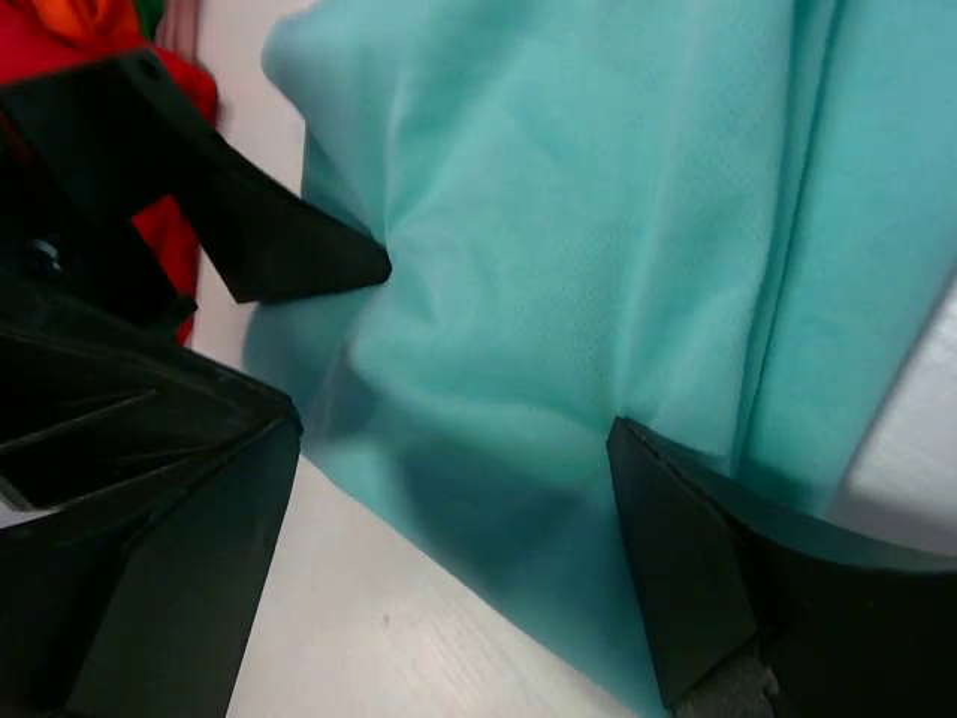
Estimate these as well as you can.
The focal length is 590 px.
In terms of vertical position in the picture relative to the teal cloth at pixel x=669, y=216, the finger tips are further down.
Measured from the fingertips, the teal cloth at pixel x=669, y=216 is 7cm away.
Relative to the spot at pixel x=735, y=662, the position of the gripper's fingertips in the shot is higher.
